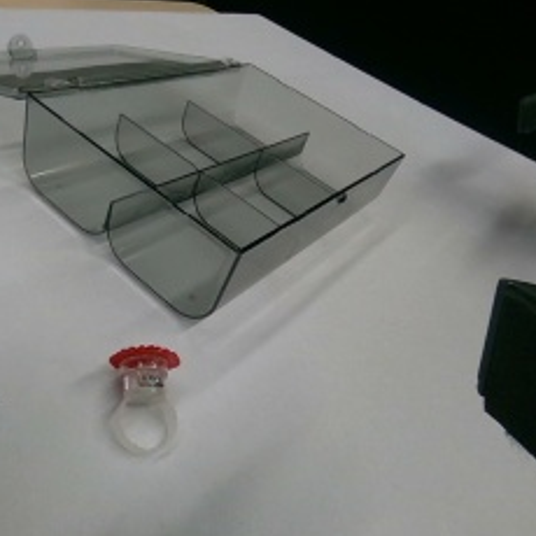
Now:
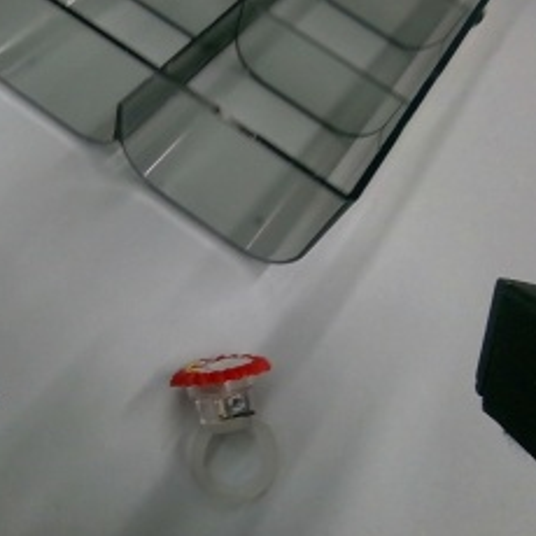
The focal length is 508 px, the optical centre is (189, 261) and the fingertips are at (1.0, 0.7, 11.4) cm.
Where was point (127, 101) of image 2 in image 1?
[119, 200]
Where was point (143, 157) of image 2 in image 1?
[120, 240]
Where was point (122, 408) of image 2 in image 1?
[70, 382]
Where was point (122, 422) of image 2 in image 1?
[68, 391]
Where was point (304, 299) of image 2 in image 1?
[216, 349]
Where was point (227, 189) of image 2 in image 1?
[173, 270]
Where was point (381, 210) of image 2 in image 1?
[281, 313]
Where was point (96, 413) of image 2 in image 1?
[50, 381]
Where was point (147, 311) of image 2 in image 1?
[102, 331]
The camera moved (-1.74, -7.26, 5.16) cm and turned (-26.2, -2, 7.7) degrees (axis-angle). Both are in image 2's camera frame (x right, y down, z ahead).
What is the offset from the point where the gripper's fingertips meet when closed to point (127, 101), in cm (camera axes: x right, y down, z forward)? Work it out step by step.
In image 1: (119, 200)
Lens distortion: small
With the camera's turn undone = (119, 200) rotated by (26.2, 2, -7.7) degrees = (100, -56)
Disparity in y = -56 − 101 = -157 px
Pixels from centre = -56 − 261 = -317 px
Depth = (focal length × move down − pixels from centre × move ahead) ÷ disparity = (508 × (-7.26) − (-317) × 5.16) ÷ (-157) = (-3688.08 − (-1635.72)) ÷ (-157) = -2052.36 ÷ (-157) = 13.1 cm
Right of the camera = (x − centre x) × depth ÷ focal length = (127 − 189) × 13.1 ÷ 508 = -1.6 cm
Down from the camera = (y − centre y) × depth ÷ focal length = (101 − 261) × 13.1 ÷ 508 = -4.1 cm
Offset = (right, down, depth) − fingertips = (-1.6, -4.1, 13.1) − (1.0, 0.7, 11.4) = (-2.6, -4.8, 1.7) cm
Between the fingers? no
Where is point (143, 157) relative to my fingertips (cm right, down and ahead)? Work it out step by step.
In image 1: (120, 240)
Lens distortion: small
With the camera's turn undone = (120, 240) rotated by (26.2, 2, -7.7) degrees = (111, -4)
Disparity in y = -4 − 157 = -161 px
Pixels from centre = -4 − 261 = -265 px
Depth = (focal length × move down − pixels from centre × move ahead) ÷ disparity = (508 × (-7.26) − (-265) × 5.16) ÷ (-161) = (-3688.08 − (-1367.4)) ÷ (-161) = -2320.68 ÷ (-161) = 14.4 cm
Right of the camera = (x − centre x) × depth ÷ focal length = (143 − 189) × 14.4 ÷ 508 = -1.3 cm
Down from the camera = (y − centre y) × depth ÷ focal length = (157 − 261) × 14.4 ÷ 508 = -2.9 cm
Offset = (right, down, depth) − fingertips = (-1.3, -2.9, 14.4) − (1.0, 0.7, 11.4) = (-2.3, -3.6, 3.0) cm
Between the fingers? no
